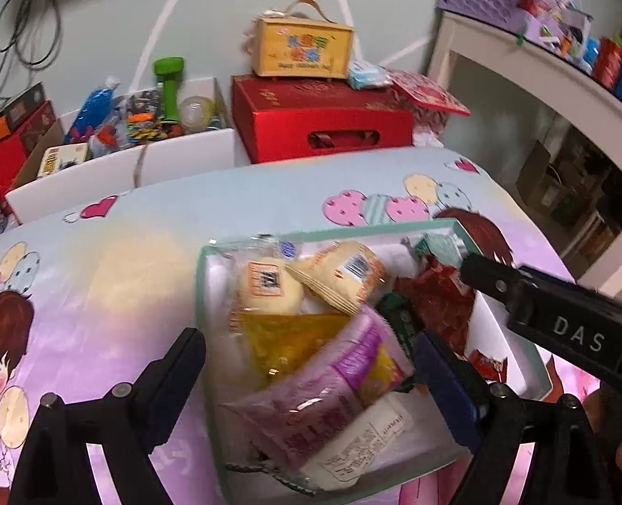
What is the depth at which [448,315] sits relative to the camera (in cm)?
18.8

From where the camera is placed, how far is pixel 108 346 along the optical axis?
198 mm

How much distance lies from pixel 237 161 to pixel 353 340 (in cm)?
44.6

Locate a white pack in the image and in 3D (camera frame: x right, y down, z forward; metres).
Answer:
(356,446), at (0.030, 0.127, 0.154)

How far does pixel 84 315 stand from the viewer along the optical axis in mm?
210

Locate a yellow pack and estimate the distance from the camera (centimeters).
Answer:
(291, 344), 17.1 centimeters

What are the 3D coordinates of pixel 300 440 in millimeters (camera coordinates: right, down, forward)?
(-5, 96, 124)

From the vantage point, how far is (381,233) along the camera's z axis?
0.994ft

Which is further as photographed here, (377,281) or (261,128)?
(261,128)

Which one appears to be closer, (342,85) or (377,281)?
(377,281)

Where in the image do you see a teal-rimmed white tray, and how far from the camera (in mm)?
(205, 306), 229 mm

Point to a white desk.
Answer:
(565, 88)

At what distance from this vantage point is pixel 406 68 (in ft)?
2.27

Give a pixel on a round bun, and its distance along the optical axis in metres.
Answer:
(268, 288), 0.212 metres

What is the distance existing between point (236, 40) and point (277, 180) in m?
0.43

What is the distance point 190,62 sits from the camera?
50.2 cm

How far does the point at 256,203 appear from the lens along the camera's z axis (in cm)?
33.8

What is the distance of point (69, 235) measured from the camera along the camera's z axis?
26.4 cm

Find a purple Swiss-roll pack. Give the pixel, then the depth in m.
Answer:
(333, 381), 0.134 m

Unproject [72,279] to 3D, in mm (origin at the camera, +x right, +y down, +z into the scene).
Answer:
(-260, 29, 230)

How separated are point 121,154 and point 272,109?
0.25 meters

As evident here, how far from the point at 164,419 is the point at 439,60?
0.90m

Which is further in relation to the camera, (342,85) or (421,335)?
(342,85)
